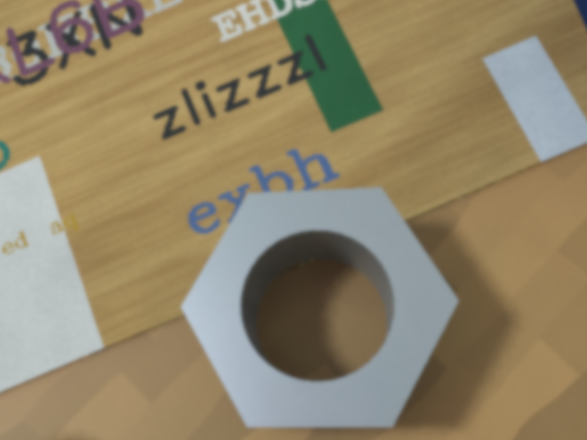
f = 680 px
Estimate the camera's range to the nut @ [290, 242].
Answer:
117 millimeters.
Estimate the camera's range to the spot at [123, 394].
Answer:
128 millimeters.
Estimate the camera's range to the spot at [429, 47].
Answer:
143 millimeters.
Estimate the camera's range to the spot at [279, 434].
Answer:
124 millimeters.
